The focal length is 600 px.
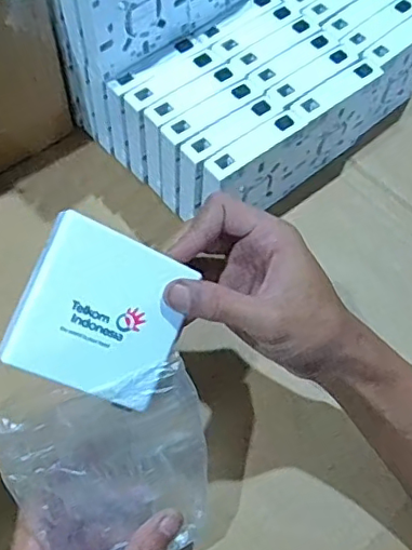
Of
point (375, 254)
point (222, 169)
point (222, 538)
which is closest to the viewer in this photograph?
point (222, 538)

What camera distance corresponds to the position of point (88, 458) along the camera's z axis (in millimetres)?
327

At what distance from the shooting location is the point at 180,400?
0.345m

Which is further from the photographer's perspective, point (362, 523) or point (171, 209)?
point (171, 209)

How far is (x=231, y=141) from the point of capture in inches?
17.41

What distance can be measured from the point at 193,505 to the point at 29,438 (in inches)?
4.18

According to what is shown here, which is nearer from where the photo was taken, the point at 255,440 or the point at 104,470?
the point at 104,470

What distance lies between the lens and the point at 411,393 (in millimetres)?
357

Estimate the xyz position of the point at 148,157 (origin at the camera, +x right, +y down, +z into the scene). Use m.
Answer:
(-0.046, -0.094, 0.489)

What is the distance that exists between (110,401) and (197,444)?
0.062m

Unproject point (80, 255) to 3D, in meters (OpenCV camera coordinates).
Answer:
(-0.066, -0.010, 0.319)

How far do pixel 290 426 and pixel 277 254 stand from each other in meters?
0.142

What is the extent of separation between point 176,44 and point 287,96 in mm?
100

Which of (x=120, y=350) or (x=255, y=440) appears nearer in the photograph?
(x=120, y=350)

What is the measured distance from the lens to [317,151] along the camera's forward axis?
1.664ft

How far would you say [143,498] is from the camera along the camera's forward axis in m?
0.344

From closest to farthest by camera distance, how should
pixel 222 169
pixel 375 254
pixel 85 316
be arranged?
pixel 85 316 < pixel 222 169 < pixel 375 254

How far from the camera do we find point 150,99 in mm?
458

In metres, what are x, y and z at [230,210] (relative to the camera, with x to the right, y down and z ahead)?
(0.014, -0.037, 0.354)

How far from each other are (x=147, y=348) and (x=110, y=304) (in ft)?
0.107

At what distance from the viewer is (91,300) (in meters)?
0.321

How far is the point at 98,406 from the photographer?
1.069 feet

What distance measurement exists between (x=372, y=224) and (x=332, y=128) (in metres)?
0.089
